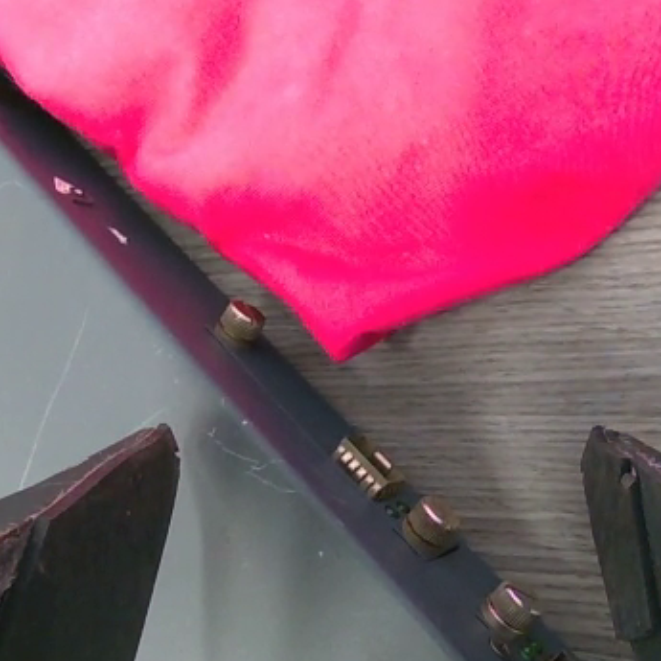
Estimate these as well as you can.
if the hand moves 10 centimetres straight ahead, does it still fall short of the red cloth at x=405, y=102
No
